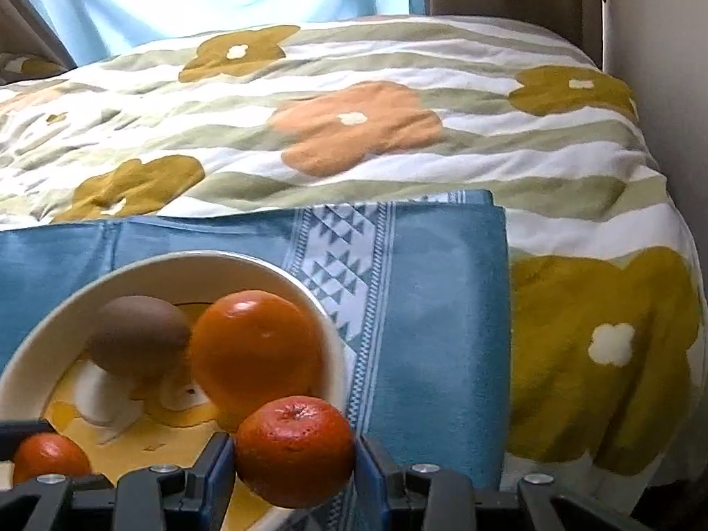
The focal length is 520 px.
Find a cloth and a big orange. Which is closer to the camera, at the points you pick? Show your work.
Cloth: pixel (424, 339), depth ≈ 27.4 cm
Big orange: pixel (254, 352), depth ≈ 23.5 cm
Comparison: 23.5 < 27.4
Closer: big orange
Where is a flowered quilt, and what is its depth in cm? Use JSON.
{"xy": [370, 107], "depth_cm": 82.1}
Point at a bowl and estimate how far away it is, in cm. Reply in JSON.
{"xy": [127, 424], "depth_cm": 27.6}
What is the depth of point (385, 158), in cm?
73.5
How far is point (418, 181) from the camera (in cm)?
68.3
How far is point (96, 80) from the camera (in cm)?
118.1
